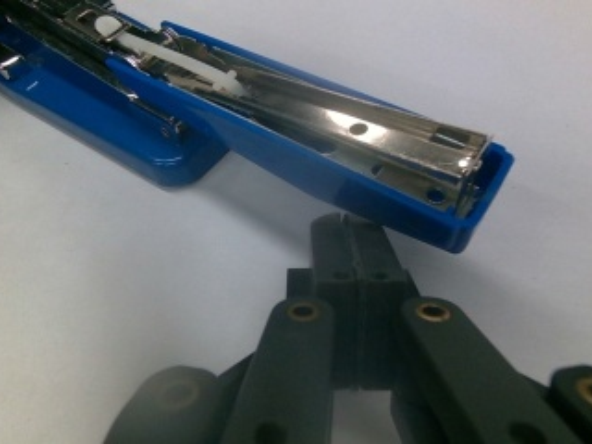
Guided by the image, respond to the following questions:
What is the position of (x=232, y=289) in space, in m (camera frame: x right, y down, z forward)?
(-0.018, 0.019, 0.113)

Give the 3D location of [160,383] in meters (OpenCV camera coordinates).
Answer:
(-0.019, 0.022, 0.056)

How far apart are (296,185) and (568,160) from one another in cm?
9.4

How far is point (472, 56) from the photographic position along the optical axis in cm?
15.9

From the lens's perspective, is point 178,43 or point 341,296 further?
point 178,43

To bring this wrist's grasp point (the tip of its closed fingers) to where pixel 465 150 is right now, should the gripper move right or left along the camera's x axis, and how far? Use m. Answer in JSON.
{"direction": "right", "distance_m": 0.023}

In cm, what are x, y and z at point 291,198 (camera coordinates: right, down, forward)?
(-0.1, -0.7, 12.7)

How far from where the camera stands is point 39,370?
104 mm

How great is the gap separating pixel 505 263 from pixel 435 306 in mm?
55

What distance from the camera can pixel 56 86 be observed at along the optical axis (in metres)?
0.148

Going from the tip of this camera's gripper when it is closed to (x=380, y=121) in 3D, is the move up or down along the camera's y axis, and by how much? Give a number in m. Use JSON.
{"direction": "up", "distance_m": 0.030}

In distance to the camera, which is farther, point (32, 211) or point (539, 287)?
point (32, 211)

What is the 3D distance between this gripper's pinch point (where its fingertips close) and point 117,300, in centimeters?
6.3

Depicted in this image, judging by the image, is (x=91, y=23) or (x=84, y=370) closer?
(x=84, y=370)

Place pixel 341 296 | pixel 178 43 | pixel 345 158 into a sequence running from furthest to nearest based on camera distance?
pixel 178 43 > pixel 345 158 > pixel 341 296

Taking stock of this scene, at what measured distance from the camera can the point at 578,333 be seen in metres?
0.099

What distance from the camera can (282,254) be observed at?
117 millimetres

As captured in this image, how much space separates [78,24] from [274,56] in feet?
0.235

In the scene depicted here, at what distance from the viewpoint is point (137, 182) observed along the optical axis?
5.33 inches

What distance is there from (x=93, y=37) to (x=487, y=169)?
0.124 meters

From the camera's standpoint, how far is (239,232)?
0.401 feet

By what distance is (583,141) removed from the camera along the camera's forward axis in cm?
13.3

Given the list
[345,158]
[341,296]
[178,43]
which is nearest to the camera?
[341,296]

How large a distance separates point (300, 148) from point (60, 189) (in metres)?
0.090

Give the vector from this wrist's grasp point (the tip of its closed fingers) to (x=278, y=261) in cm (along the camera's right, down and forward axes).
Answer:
(-1.7, 0.5, 0.4)

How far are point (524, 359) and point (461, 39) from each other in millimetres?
130

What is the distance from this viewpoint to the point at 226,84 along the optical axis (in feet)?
0.362
